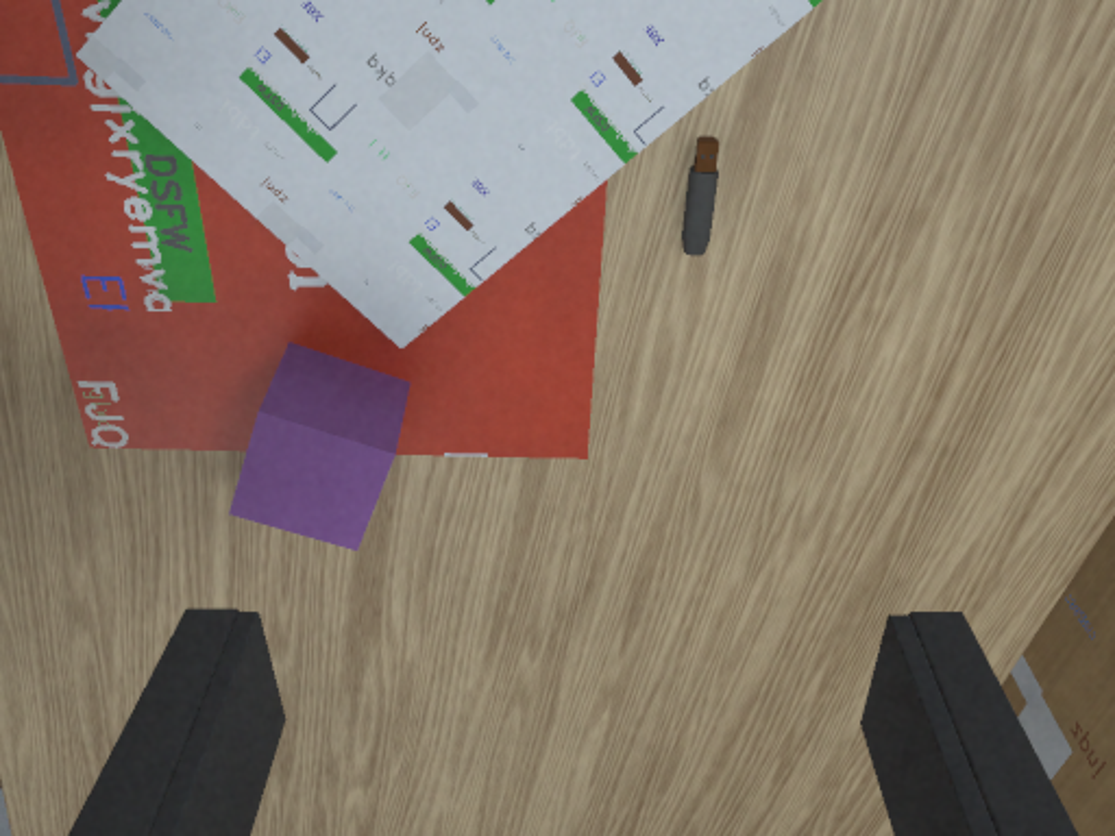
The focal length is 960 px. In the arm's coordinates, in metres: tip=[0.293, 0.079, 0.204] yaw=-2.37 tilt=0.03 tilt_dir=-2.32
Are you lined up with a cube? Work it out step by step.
Cube: pixel (321, 447)
Spot straight below the gripper: (548, 69)
Gap right in the picture ≈ -0.094 m
Gap up in the picture ≈ -0.135 m
Picture right, in the arm's axes = (cos(yaw), sin(yaw)) = (cos(-2.37), sin(-2.37)) = (-0.717, -0.697)
Picture up, in the arm's axes = (-sin(yaw), cos(yaw)) = (0.697, -0.717)
Move = gap right * picture right + gap up * picture up = -0.094 * (-0.717, -0.697) + (-0.135) * (0.697, -0.717) = (-0.027, 0.162) m
Goal = tip + move = (0.293, 0.079) + (-0.027, 0.162) = (0.266, 0.241) m
Length of the move = sqrt((-0.027)^2 + 0.162^2) = 0.164 m
Lined up (within 0.02 m)? 0.164 >= 0.02, so no
